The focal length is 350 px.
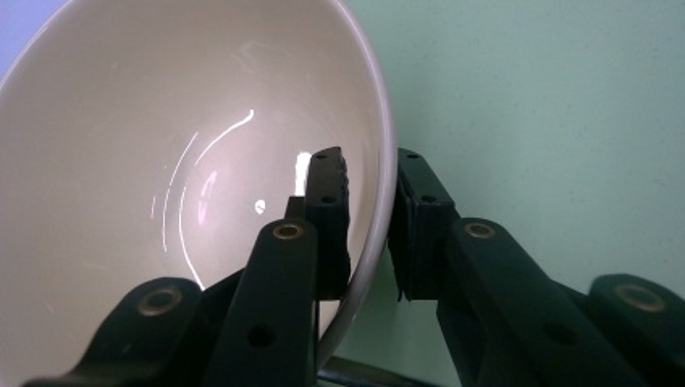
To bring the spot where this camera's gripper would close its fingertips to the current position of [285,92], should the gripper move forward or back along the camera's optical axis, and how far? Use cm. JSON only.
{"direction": "forward", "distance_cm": 3.8}

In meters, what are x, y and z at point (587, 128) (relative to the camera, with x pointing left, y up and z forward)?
(-0.083, 0.022, 0.118)

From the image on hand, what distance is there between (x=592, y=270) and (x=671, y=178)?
0.038 metres

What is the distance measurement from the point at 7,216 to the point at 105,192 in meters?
0.034

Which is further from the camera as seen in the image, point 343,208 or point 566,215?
point 566,215

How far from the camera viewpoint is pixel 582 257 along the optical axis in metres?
0.111

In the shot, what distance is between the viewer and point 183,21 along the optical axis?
13.8cm

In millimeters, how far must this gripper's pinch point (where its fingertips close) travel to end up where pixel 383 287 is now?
44

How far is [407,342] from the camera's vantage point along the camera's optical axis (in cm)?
12.0

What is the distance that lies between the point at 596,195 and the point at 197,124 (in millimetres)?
162

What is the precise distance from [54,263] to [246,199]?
0.079 m

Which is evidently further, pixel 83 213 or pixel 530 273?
pixel 83 213

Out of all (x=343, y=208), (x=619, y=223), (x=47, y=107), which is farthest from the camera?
(x=47, y=107)

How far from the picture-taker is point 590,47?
123 millimetres

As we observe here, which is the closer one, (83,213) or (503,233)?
(503,233)

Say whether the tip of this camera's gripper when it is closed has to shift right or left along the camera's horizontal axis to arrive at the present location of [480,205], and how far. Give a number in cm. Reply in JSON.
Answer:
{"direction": "right", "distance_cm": 4.4}

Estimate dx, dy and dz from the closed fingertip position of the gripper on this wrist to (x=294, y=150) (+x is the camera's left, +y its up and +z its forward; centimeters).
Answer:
(2.5, 1.4, 4.1)

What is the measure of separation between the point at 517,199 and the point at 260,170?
4.06 inches

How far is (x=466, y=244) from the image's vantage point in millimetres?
70

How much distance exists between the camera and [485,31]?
0.135m

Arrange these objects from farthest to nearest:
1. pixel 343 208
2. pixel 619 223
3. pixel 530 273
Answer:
1. pixel 619 223
2. pixel 343 208
3. pixel 530 273

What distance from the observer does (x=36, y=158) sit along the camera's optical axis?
0.138 meters

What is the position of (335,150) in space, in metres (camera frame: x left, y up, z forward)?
(0.002, 0.013, 0.109)

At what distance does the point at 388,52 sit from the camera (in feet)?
0.473

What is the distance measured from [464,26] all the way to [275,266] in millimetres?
123

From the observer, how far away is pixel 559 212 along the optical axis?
0.116 m

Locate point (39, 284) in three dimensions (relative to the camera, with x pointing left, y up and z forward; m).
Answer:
(0.115, -0.034, 0.132)
